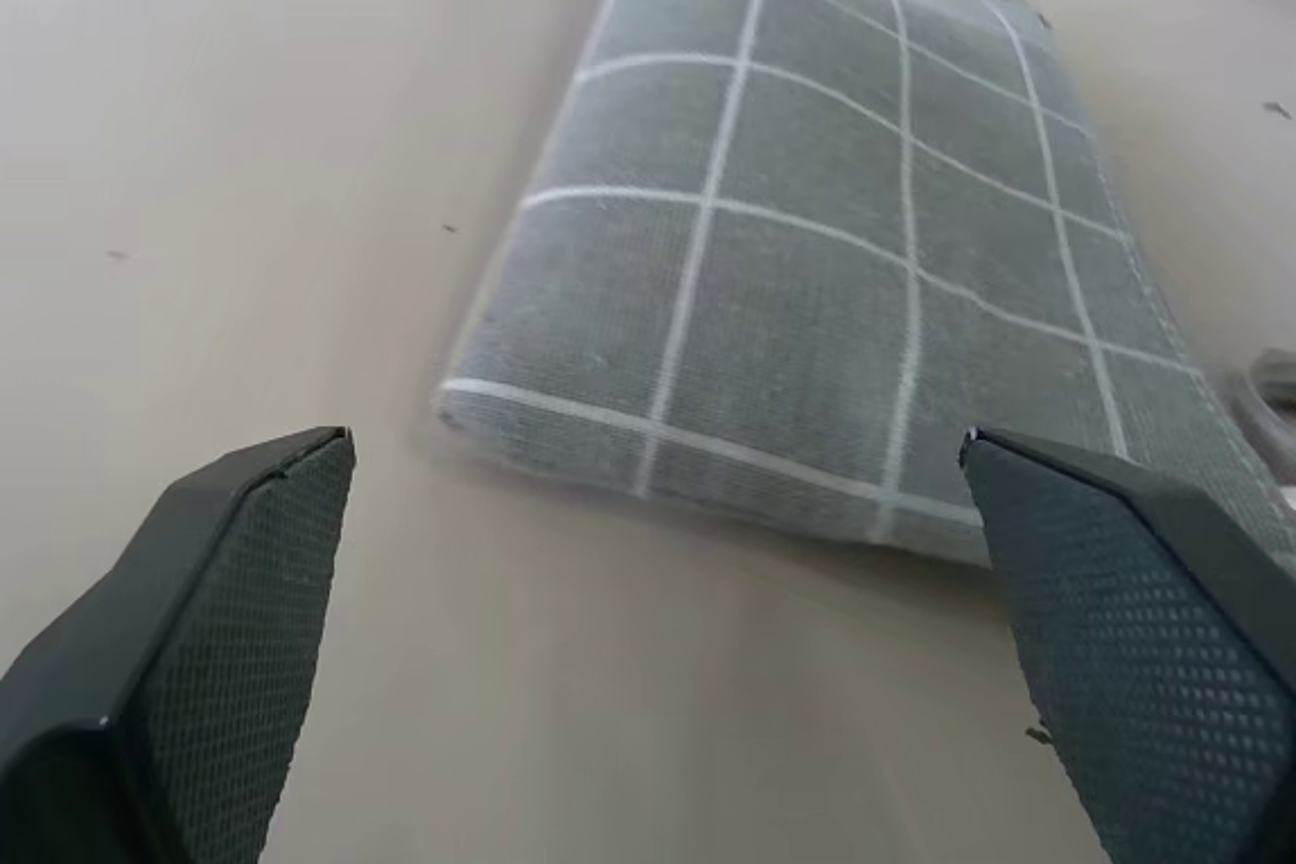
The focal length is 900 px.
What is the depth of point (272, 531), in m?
0.079
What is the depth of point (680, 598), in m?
0.119
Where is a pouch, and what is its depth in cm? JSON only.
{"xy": [868, 332], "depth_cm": 13.6}
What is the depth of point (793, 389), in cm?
12.8
